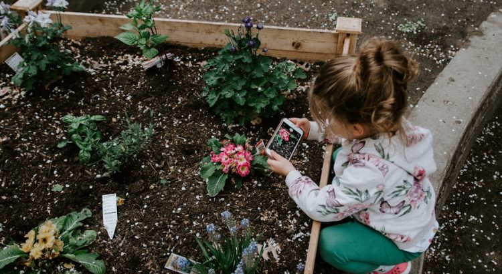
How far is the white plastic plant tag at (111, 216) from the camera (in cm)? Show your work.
Edge pixels: (110, 193), (110, 239)
True size ≈ 25.9 cm
Apparent size = 239 − 193 = 46 px
Focal length ≈ 400 px
Depth = focal length × true size / apparent size = 400 × 25.9 / 46 = 225.2 cm
